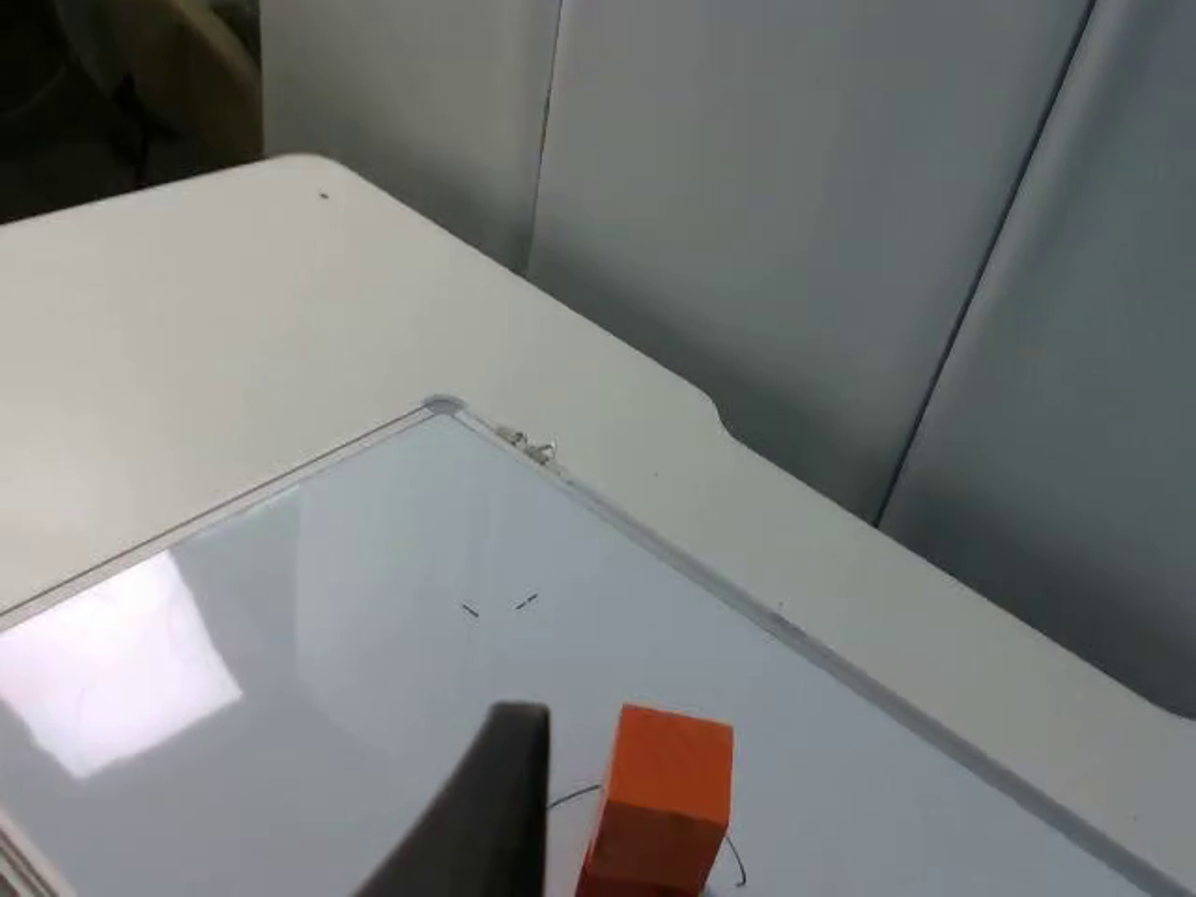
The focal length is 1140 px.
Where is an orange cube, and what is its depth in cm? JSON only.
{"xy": [658, 802], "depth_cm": 44.4}
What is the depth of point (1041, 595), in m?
0.795
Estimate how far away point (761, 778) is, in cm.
59.1
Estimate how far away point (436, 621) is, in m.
0.638
